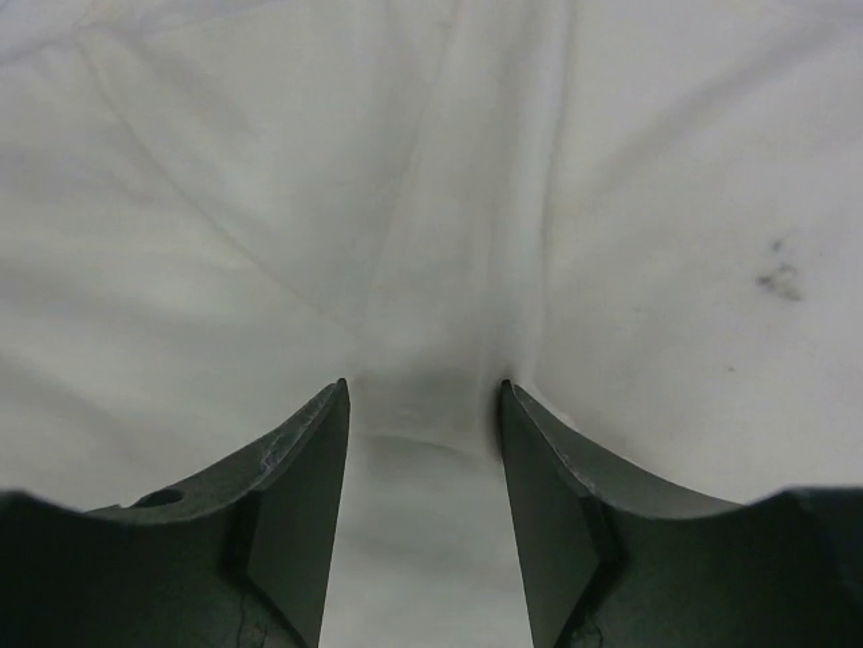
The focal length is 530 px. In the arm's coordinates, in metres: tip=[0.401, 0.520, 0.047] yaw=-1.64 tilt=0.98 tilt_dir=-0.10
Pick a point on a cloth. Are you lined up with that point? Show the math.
Cloth: at (595, 203)
Where the gripper would land if lowered vertically: (419, 397)
Offset right in the image ≈ 0.059 m
Offset up in the image ≈ 0.064 m
Image right, in the arm's axes = (cos(yaw), sin(yaw)) = (cos(-1.64), sin(-1.64)) = (-0.069, -0.998)
Image up, in the arm's axes = (-sin(yaw), cos(yaw)) = (0.998, -0.069)
Move = offset right · image right + offset up · image up = 0.059 · (-0.069, -0.998) + 0.064 · (0.998, -0.069) = (0.060, -0.063) m
Target = tip + move = (0.401, 0.520) + (0.060, -0.063) = (0.461, 0.457) m
Length of the move = √(0.060² + (-0.063)²) = 0.087 m
Lined up (within 0.02 m)? 0.087 ≥ 0.02, so no
